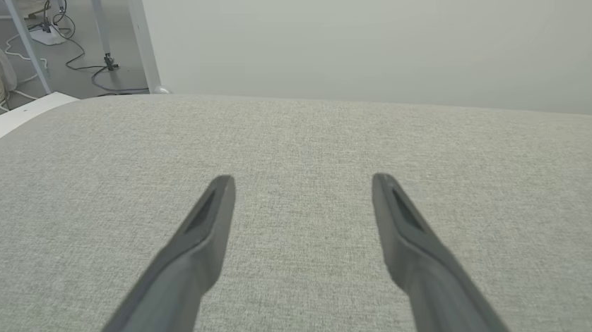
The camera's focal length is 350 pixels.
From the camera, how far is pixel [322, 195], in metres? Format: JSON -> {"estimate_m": 0.238}
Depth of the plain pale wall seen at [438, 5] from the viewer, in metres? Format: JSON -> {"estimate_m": 0.492}
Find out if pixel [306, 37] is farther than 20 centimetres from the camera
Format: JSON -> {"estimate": true}
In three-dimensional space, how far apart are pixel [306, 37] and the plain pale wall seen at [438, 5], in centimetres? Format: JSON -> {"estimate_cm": 19.8}
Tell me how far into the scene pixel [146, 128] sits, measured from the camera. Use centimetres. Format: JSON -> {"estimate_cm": 31.4}
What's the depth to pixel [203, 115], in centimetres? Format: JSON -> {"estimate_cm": 33.5}
